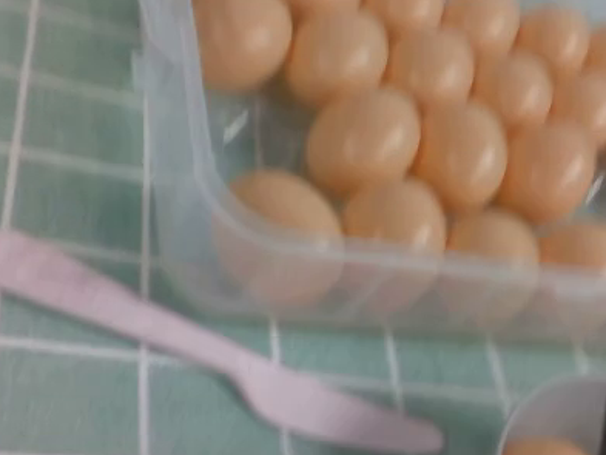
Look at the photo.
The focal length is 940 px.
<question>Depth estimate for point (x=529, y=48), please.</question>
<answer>46.9cm</answer>
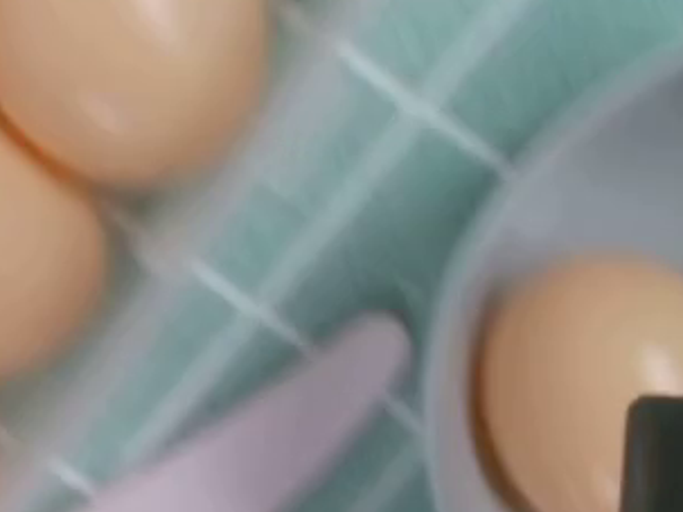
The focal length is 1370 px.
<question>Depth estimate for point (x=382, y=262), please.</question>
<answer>25.6cm</answer>
